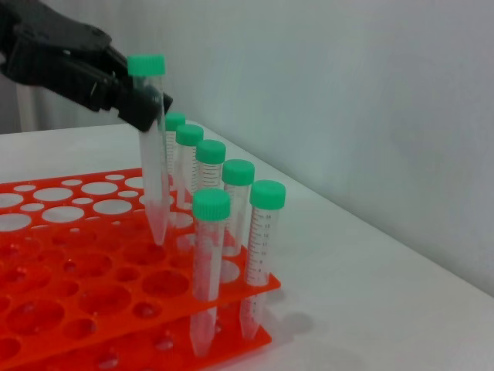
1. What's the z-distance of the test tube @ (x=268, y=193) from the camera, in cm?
25.4
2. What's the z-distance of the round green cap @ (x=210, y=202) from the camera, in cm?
23.7
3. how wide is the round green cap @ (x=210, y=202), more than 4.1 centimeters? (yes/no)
no
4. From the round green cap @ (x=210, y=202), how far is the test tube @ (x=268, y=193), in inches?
1.4
